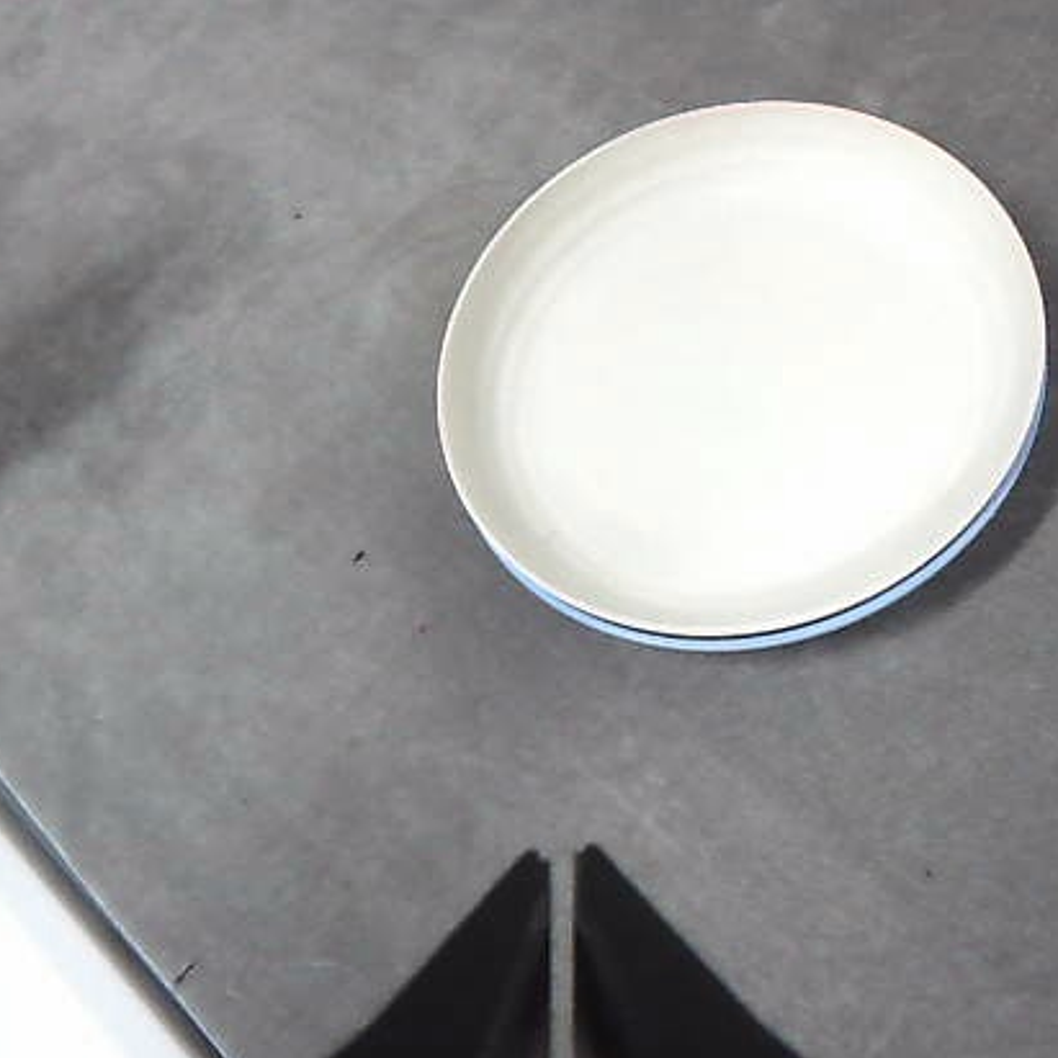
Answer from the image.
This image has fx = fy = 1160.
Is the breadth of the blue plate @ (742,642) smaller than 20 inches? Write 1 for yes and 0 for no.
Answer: 1
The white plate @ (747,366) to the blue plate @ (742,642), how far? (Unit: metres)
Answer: 0.110 metres
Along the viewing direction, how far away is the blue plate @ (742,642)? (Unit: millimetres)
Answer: 366 millimetres
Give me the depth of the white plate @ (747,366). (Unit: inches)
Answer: 16.4 inches
